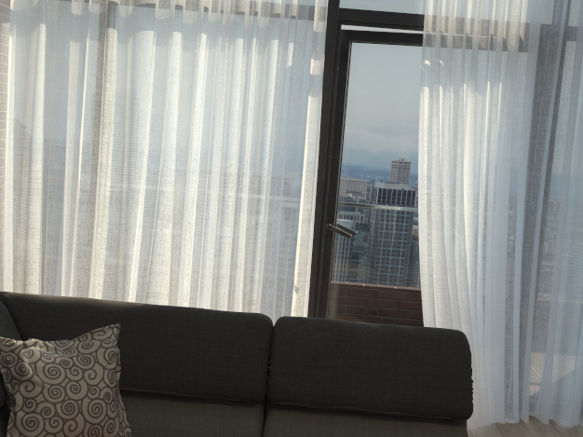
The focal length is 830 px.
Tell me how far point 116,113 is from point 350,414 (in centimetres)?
221

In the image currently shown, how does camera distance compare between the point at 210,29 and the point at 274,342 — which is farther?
the point at 210,29

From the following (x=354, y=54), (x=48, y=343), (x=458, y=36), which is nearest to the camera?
(x=48, y=343)

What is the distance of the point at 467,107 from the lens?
410cm

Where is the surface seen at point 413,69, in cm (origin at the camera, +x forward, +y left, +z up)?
(450, -66, 81)

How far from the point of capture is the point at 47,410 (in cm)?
231

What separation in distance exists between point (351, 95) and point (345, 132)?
0.68 feet

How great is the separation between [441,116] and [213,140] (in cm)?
117

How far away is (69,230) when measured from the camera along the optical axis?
4200 mm

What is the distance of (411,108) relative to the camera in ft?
14.8

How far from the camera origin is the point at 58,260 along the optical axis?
434cm

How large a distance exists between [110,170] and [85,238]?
1.23ft

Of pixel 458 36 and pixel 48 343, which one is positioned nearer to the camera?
pixel 48 343

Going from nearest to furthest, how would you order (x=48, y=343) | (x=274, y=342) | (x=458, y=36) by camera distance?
(x=48, y=343) < (x=274, y=342) < (x=458, y=36)

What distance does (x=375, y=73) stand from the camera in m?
4.55

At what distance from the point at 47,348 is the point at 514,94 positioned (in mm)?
2595

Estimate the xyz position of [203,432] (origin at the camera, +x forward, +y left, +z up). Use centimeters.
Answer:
(252, 27, -66)

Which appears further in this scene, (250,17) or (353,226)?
(353,226)

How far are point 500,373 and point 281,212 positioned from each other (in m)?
1.36

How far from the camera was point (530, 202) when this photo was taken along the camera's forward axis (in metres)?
4.14

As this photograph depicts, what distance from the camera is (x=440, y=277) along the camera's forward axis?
3.96 m

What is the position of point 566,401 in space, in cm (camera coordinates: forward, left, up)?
(416, -140, -93)

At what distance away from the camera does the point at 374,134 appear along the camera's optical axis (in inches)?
180
